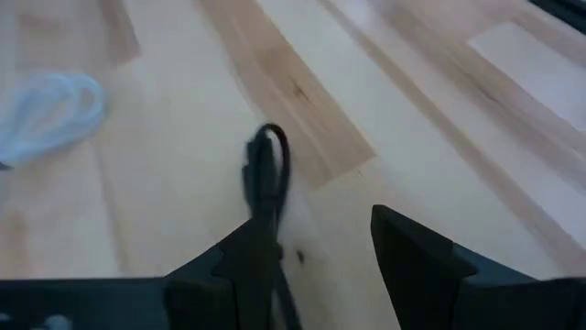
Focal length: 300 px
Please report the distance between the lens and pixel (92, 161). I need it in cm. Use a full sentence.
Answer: The z-distance from the camera to pixel (92, 161) is 16.8 cm.
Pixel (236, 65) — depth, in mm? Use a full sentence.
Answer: The camera is separated from pixel (236, 65) by 187 mm.
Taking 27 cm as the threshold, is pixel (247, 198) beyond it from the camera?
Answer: no
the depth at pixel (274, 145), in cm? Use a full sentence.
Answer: Measured from the camera, pixel (274, 145) is 15.4 cm away.
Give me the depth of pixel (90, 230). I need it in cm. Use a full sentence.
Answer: From the lens, pixel (90, 230) is about 14.8 cm away.
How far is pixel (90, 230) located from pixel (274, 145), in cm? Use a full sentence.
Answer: As the crow flies, pixel (90, 230) to pixel (274, 145) is 10.3 cm.
